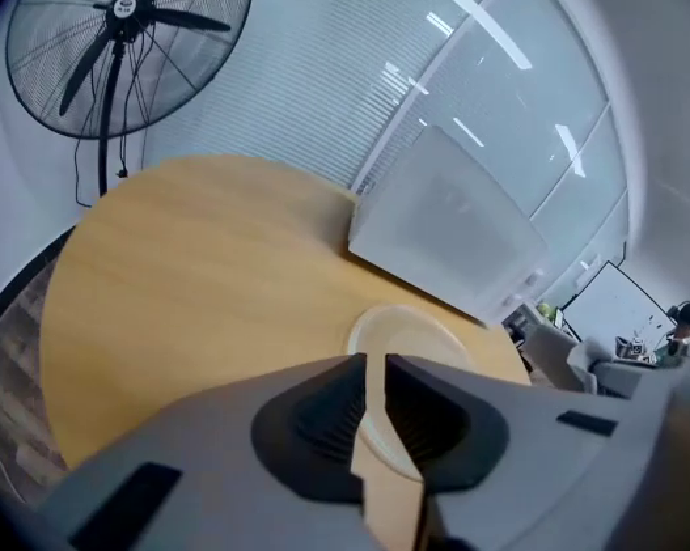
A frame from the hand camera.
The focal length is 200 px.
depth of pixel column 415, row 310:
32.9 centimetres
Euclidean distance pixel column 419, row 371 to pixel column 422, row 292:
35.1 centimetres
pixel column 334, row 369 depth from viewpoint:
9.5 centimetres
